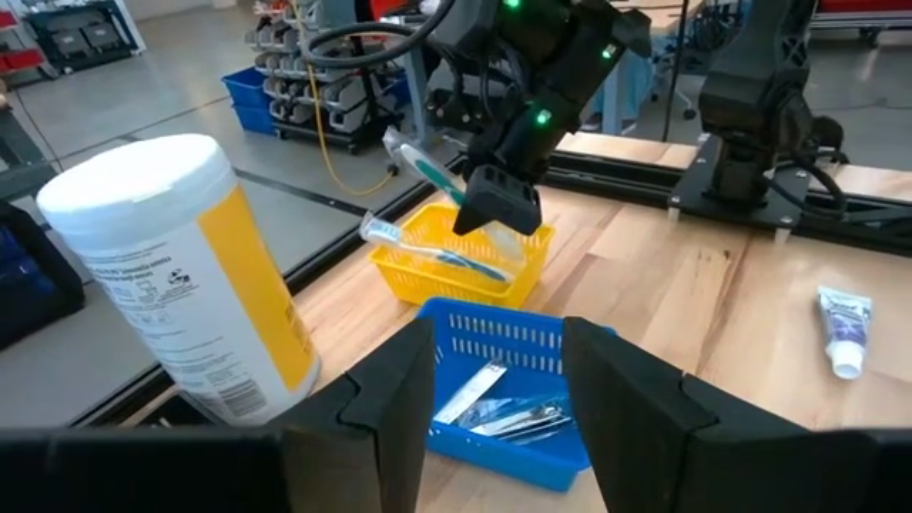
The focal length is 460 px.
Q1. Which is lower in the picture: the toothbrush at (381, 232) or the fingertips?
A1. the fingertips

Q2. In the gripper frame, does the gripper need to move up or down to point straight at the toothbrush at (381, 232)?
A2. down

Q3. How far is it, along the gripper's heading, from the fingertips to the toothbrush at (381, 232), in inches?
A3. 13.1 in

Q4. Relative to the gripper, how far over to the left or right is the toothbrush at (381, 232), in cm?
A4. 8.7 cm to the left

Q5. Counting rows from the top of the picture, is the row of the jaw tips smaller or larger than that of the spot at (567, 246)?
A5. larger

